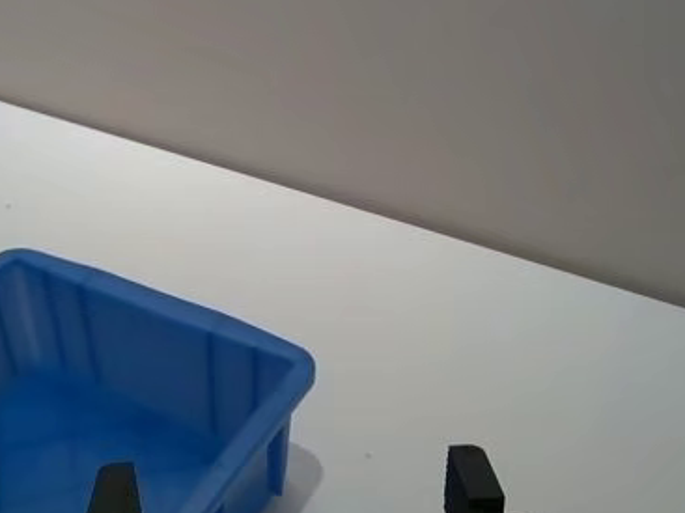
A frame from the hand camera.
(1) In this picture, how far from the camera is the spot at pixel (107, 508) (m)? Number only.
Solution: 0.150
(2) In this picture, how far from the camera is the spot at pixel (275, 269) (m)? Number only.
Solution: 0.492
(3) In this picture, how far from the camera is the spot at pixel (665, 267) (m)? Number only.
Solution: 0.496
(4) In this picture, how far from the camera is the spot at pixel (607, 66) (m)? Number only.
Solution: 0.453
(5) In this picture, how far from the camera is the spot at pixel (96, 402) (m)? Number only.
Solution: 0.370
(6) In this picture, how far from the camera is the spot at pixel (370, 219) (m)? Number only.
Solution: 0.555
